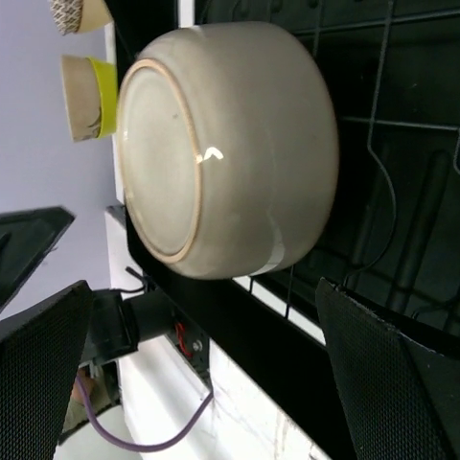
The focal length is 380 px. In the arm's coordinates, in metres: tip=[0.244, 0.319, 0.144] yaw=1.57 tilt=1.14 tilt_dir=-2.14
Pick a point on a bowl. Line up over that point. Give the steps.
Bowl: at (229, 141)
Going straight down, the gripper lands at: (382, 235)
Error right in the picture ≈ -0.014 m
Error up in the picture ≈ 0.052 m
Picture right, in the arm's axes = (cos(yaw), sin(yaw)) = (cos(1.57), sin(1.57)) = (0.001, 1.000)
Picture up, in the arm's axes = (-sin(yaw), cos(yaw)) = (-1.000, 0.001)
Move = error right × picture right + error up × picture up = -0.014 × (0.001, 1.000) + 0.052 × (-1.000, 0.001) = (-0.052, -0.014) m
New position = tip + move = (0.244, 0.319) + (-0.052, -0.014) = (0.192, 0.305) m
Distance to move = √((-0.052)² + (-0.014)²) = 0.054 m
Lined up to begin with (within 0.02 m)? 0.054 ≥ 0.02, so no
